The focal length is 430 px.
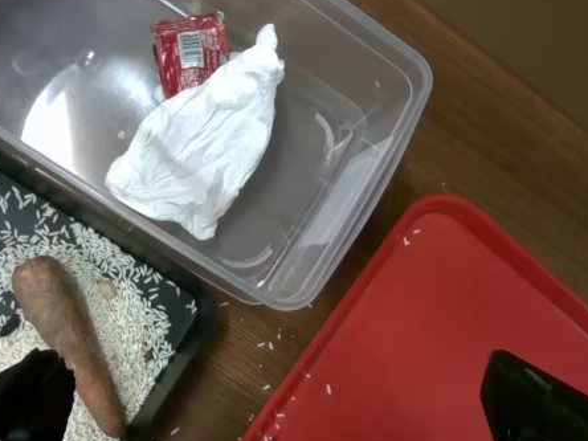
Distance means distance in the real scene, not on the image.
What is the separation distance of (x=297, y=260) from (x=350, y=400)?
11.5 centimetres

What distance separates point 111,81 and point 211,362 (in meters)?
0.23

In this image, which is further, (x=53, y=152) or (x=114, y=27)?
(x=114, y=27)

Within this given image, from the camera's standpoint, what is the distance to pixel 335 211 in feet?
0.96

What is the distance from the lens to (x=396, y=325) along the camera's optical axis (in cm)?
34.4

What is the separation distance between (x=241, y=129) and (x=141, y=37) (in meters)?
0.13

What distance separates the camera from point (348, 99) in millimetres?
361

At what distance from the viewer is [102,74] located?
0.33 m

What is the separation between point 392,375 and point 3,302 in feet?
0.93

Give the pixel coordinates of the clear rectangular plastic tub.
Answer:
(383, 102)

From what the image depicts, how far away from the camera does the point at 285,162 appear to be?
34.8 cm

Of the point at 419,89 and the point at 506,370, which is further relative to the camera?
the point at 419,89

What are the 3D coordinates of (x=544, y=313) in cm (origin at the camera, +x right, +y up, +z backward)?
(21.9, -8.1, -38.1)

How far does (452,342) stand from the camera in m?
0.35

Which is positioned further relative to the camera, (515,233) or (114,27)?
(515,233)

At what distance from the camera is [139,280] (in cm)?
30.1

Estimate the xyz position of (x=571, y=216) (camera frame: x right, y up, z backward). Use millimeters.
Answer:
(263, 4, -415)

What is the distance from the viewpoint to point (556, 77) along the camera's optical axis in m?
0.45
